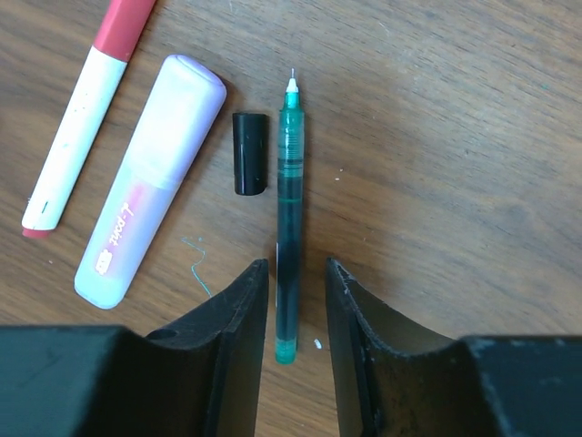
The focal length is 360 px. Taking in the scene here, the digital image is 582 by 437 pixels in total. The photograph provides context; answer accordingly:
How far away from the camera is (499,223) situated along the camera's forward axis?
0.134 meters

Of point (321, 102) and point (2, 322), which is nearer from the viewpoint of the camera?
point (321, 102)

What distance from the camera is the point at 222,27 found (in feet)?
0.424

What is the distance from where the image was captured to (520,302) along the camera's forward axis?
0.468 feet

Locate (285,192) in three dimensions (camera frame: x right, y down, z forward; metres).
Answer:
(-0.005, -0.012, 0.137)

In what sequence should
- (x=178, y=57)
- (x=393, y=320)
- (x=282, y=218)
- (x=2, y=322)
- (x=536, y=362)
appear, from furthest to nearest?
(x=2, y=322), (x=282, y=218), (x=178, y=57), (x=393, y=320), (x=536, y=362)

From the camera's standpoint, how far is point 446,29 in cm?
11.8

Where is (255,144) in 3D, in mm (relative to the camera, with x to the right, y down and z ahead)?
(-16, -30, 133)

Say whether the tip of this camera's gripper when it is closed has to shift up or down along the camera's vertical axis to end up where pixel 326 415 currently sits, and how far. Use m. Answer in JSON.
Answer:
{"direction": "down", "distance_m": 0.078}

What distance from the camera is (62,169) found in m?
0.150

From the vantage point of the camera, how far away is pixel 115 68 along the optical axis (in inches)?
5.27

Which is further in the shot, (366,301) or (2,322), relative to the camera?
(2,322)

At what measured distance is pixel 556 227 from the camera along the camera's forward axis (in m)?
0.131

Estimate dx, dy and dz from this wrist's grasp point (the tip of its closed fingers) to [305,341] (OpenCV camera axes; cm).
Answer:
(0.5, 3.7, 1.7)

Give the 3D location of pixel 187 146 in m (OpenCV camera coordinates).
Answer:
(-0.040, -0.028, 0.129)

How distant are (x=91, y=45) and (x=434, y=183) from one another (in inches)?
5.65

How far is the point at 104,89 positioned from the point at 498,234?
0.162 metres

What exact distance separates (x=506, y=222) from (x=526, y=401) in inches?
4.74

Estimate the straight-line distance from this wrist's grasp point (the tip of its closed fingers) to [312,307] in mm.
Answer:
23

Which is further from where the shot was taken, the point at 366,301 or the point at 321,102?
the point at 321,102

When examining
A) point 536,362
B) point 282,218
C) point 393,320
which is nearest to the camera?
point 536,362

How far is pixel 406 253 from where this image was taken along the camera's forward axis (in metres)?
0.144

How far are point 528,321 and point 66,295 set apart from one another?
0.216 meters

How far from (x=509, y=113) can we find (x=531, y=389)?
0.387 feet

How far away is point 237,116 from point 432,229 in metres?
0.085

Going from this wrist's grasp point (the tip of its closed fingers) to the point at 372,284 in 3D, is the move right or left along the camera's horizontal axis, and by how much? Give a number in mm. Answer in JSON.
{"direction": "right", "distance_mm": 33}

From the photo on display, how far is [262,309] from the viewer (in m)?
0.124
